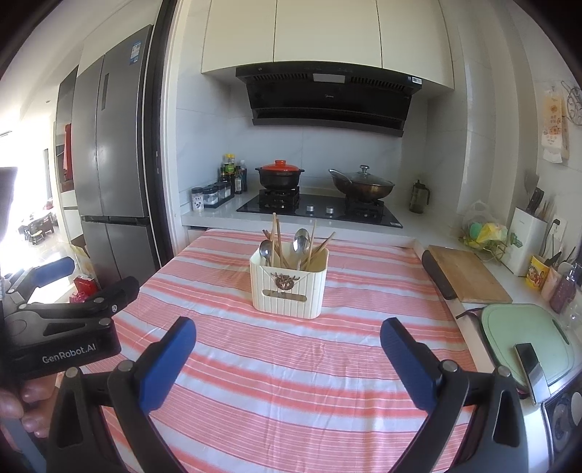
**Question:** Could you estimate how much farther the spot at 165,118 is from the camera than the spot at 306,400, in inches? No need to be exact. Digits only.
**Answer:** 15

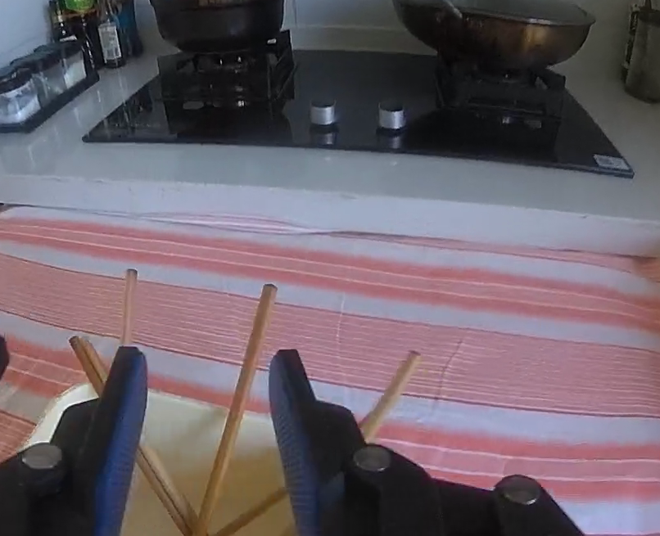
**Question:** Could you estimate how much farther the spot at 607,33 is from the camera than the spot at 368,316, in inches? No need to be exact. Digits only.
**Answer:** 16

